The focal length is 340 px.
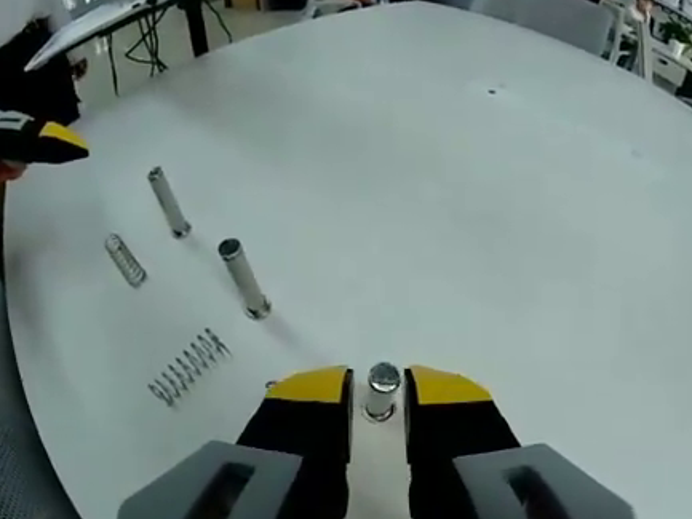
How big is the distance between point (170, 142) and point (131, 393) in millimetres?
270

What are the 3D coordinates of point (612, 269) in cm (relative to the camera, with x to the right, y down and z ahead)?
(20.5, 1.4, 20.3)

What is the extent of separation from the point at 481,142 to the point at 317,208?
183mm

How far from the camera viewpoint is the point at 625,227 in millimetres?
229

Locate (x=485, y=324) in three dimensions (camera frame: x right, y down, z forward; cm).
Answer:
(8.2, 4.1, 18.7)

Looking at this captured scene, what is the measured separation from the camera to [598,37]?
59.9cm

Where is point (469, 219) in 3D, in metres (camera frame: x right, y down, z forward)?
(0.092, -0.029, 0.240)

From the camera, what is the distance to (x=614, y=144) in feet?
1.038

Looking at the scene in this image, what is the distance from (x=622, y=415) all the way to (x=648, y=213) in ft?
0.734

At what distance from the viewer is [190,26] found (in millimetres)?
547

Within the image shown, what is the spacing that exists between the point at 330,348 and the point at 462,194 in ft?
0.534

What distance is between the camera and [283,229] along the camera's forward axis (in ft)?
0.783

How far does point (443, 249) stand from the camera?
223 millimetres

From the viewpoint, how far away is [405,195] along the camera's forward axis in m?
0.257

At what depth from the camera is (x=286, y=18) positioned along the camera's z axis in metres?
3.519

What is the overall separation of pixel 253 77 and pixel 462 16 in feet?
2.287

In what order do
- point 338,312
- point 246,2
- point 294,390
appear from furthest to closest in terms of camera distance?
point 246,2 → point 338,312 → point 294,390

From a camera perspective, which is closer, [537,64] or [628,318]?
[628,318]

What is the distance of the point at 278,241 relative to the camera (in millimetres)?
231

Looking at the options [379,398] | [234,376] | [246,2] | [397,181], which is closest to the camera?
[379,398]

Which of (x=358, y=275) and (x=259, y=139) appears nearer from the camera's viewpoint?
(x=358, y=275)

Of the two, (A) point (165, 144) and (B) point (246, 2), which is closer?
(A) point (165, 144)

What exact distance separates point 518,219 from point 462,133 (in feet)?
0.416
